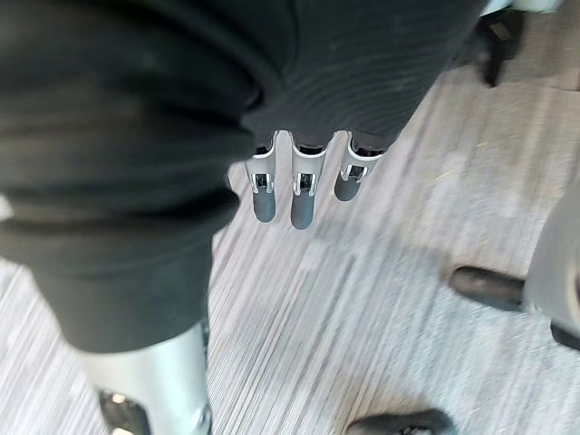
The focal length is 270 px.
1. Determine the distance from pixel (572, 372) to pixel (446, 292). Answer in inches. Roughly is fine.
About 9 inches, straight-line.
2. Depth to pixel (521, 398), please. Answer in inches. Roughly is fine.
It's 17 inches away.
3. closer one? pixel (307, 116) / pixel (572, 372)
Pixel (307, 116) is closest.
4. How far off is pixel (447, 199) from whoever took this picture in inches? Roughly is fine.
Approximately 21 inches.
5. What's the distance from my viewpoint to pixel (333, 102) in inches? Roughly is fine.
The depth is 3 inches.
6. Give an estimate of the distance between pixel (447, 199) and pixel (343, 113). Answer in inches. Roughly is fine.
Roughly 21 inches in a straight line.
7. Range to pixel (446, 292) in inches? Roughly is fine.
Roughly 20 inches.
